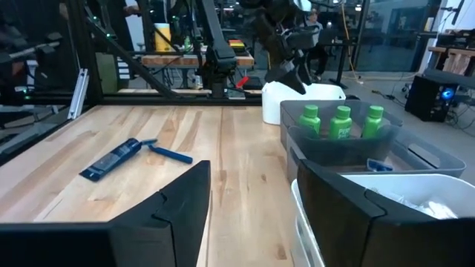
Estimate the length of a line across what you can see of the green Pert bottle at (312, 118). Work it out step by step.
True span: about 3.3 cm
Endpoints: (302, 114), (320, 121)
Apparent span = sqrt((320 - 302)^2 + (121 - 114)^2) = 19 px
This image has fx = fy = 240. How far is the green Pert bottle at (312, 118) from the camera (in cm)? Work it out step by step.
Depth = focal length * true span / apparent span = 240 * 3.3 / 19 = 41.7 cm
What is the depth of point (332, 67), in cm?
435.4
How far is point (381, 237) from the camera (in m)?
0.056
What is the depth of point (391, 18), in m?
4.080
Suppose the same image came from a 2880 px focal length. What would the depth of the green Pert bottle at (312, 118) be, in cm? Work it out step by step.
Depth = focal length * true span / apparent span = 2880 * 3.3 / 19 = 500.2 cm
